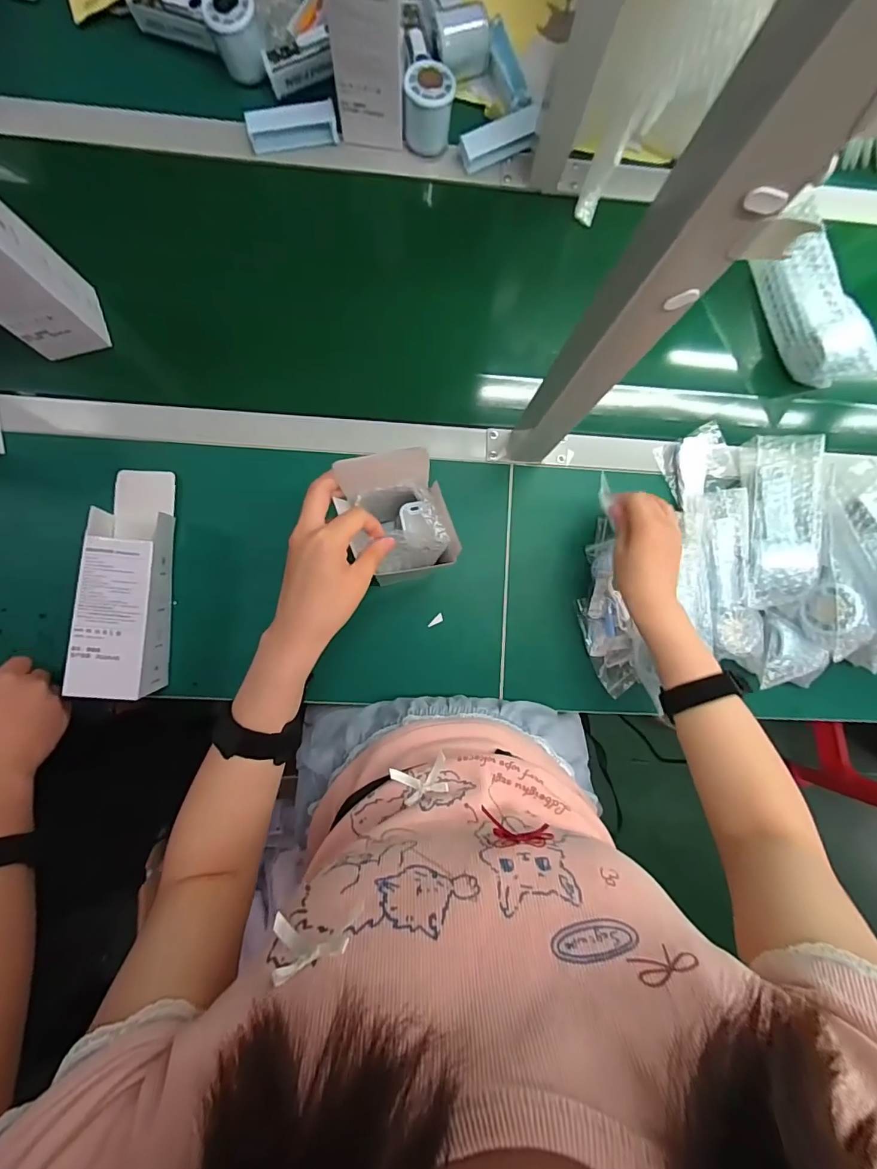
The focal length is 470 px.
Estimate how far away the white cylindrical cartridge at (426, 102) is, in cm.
53.9
